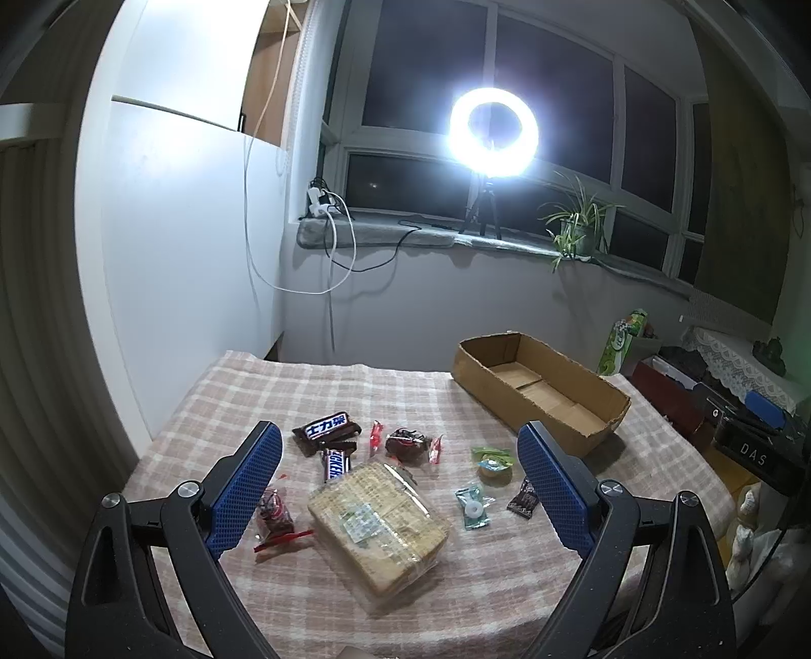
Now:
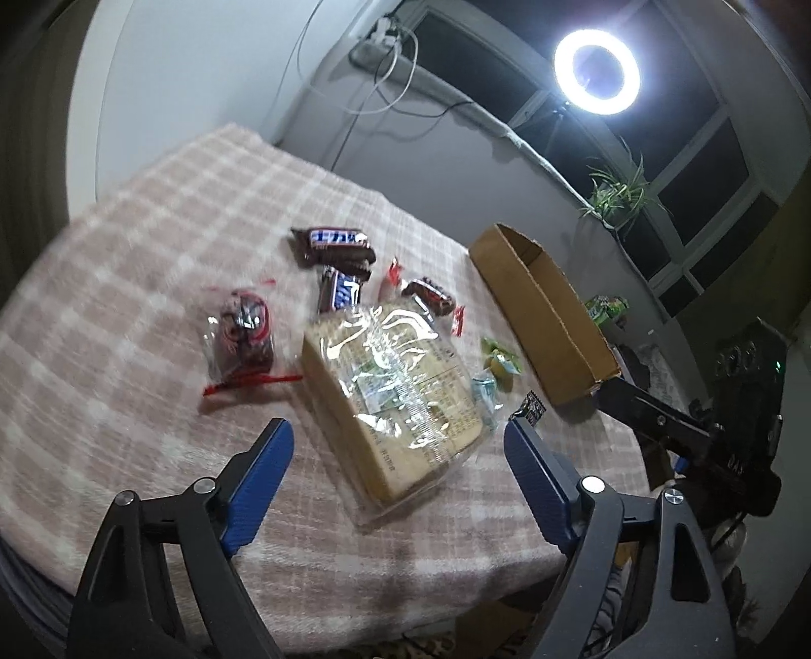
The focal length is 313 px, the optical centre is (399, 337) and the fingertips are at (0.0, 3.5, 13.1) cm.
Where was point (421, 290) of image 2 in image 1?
[396, 442]
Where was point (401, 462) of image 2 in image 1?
[382, 568]
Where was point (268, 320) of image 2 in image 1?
[281, 503]
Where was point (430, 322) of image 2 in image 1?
[389, 471]
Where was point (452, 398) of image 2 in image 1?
[410, 518]
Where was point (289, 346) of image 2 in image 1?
[307, 513]
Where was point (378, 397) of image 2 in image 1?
[358, 531]
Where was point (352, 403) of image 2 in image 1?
[341, 539]
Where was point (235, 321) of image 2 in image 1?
[261, 508]
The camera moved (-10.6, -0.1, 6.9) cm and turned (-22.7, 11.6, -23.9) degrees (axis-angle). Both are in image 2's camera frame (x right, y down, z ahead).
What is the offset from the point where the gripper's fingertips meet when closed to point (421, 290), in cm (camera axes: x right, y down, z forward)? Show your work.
Match in image 1: (396, 442)
Lens distortion: small
With the camera's turn undone = (396, 442) rotated by (22.7, -11.6, 23.9) degrees = (318, 295)
Parallax in x = 318 - 421 = -103 px
Pixels from centre = 318 - 399 = -81 px
Depth = (focal length * move right - pixels from centre * move ahead) / parallax = (313 * (-10.6) - (-81) * 6.9) / (-103) = (-3317.8 - (-558.9)) / (-103) = -2758.9 / (-103) = 26.8 cm
Right of the camera = (x - centre x) * depth / focal length = (421 - 399) * 26.8 / 313 = 1.9 cm
Down from the camera = (y - centre y) * depth / focal length = (290 - 337) * 26.8 / 313 = -4.0 cm
Offset = (right, down, depth) - fingertips = (1.9, -4.0, 26.8) - (0.0, 3.5, 13.1) = (1.9, -7.5, 13.7) cm
Would closing now pinch that exact spot? no
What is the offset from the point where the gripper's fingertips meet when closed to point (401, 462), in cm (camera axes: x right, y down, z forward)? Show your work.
Match in image 1: (382, 568)
Lens distortion: too large to triangulate
Depth: about 14.7 cm
Right of the camera: about 0.1 cm
Down from the camera: about 6.2 cm
Offset = (right, down, depth) - fingertips = (0.1, 6.2, 14.7) - (0.0, 3.5, 13.1) = (0.1, 2.7, 1.6) cm
Would closing now pinch that exact spot? no
